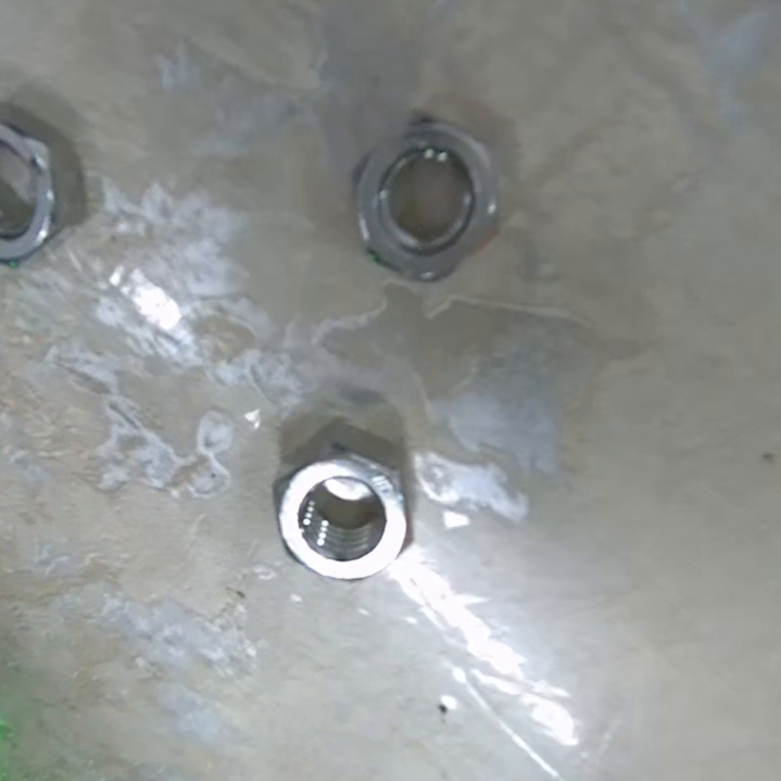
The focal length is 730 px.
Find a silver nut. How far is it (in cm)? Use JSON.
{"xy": [422, 178], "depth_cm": 10.1}
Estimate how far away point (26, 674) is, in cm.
15.0
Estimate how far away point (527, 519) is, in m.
0.121
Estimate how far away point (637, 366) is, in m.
0.109
